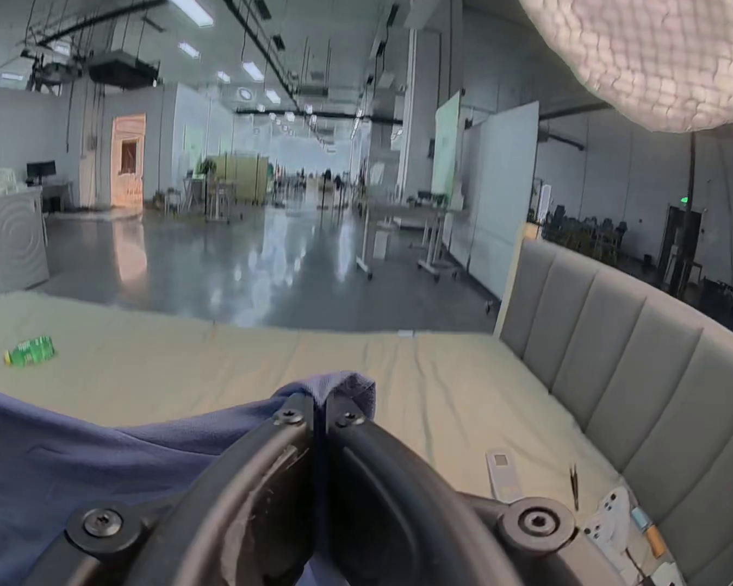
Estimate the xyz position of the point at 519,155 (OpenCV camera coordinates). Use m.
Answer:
(1.381, -1.159, 2.350)

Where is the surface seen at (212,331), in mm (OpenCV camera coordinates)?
(-461, 123, 851)

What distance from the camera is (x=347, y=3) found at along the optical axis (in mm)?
4298

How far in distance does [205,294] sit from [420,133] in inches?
188.48

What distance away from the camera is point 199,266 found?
9.201ft

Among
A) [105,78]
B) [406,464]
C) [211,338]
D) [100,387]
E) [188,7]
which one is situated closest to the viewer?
[406,464]

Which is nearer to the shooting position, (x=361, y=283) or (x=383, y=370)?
(x=383, y=370)

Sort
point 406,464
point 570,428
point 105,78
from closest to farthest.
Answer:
point 406,464, point 570,428, point 105,78

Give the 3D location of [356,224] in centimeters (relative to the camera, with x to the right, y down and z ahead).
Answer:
(-17.8, -129.5, 575.9)

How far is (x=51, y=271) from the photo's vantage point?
6.465 feet

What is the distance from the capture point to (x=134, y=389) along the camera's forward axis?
54.0 centimetres

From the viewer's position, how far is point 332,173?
21.599 ft

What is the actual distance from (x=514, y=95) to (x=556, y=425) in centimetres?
760.9

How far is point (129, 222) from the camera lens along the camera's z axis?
4.265 metres

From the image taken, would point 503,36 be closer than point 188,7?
No

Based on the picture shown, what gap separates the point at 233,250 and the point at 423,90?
449.0 cm

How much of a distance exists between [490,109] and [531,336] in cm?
686.5

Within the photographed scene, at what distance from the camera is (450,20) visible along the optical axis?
170.64 inches

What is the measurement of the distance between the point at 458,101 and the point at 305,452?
156.44 inches

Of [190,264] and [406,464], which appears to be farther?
[190,264]

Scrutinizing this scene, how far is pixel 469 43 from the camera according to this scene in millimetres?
5052

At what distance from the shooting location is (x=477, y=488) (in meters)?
0.467

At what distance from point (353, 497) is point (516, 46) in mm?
8094
